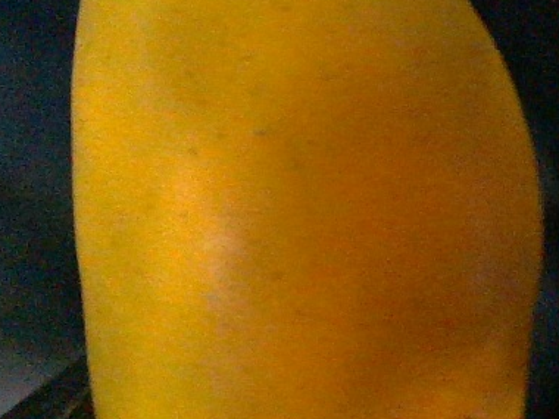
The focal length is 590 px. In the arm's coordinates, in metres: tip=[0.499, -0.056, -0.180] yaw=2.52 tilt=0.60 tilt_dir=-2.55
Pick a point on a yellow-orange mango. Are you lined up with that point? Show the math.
Yellow-orange mango: pixel (303, 231)
Going straight down, the gripper lands at: (371, 339)
Offset right in the image ≈ -0.021 m
Offset up in the image ≈ 0.018 m
Image right, in the arm's axes = (cos(yaw), sin(yaw)) = (cos(2.52), sin(2.52)) = (-0.813, 0.582)
Image up, in the arm's axes = (-sin(yaw), cos(yaw)) = (-0.582, -0.813)
Move = offset right * image right + offset up * image up = -0.021 * (-0.813, 0.582) + 0.018 * (-0.582, -0.813) = (0.007, -0.027) m
Goal = tip + move = (0.499, -0.056) + (0.007, -0.027) = (0.506, -0.083) m
Distance to move = sqrt(0.007^2 + (-0.027)^2) = 0.028 m
Lined up (within 0.02 m)? 0.028 >= 0.02, so no
